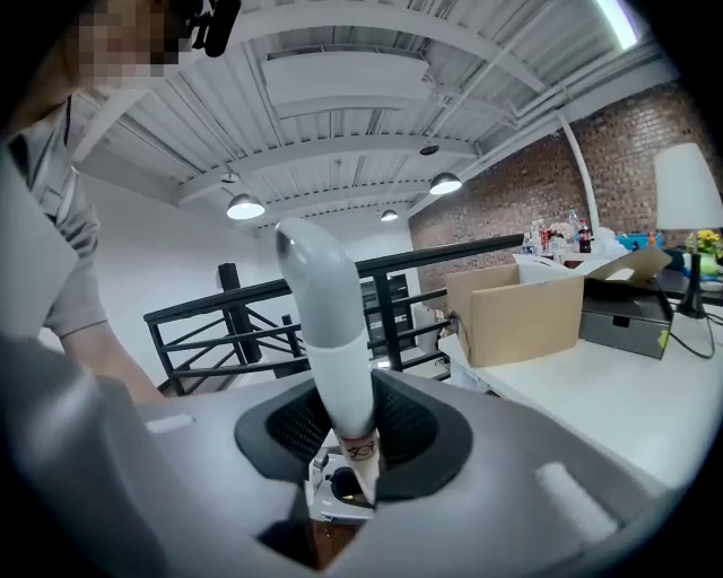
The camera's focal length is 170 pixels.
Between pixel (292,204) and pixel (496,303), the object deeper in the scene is pixel (292,204).
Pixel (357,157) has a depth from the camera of 2.85 m.
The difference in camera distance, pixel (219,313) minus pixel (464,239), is -0.88 m.
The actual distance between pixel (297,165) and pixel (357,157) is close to 1.15 m.
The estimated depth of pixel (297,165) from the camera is 2.69 m.
